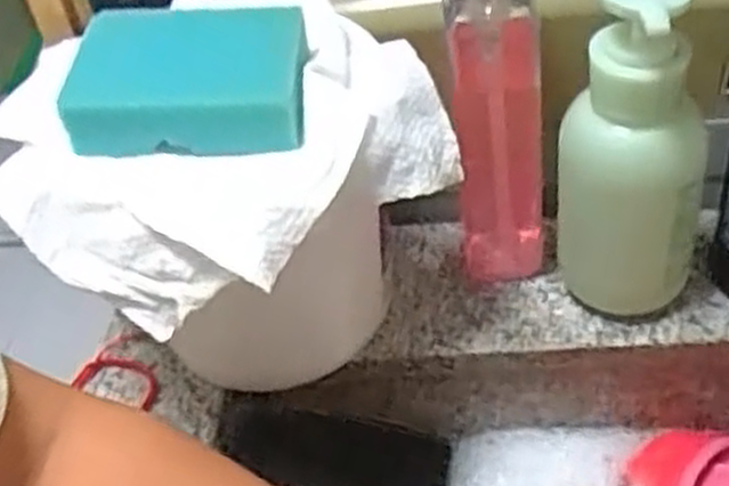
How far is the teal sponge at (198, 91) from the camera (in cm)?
41.8
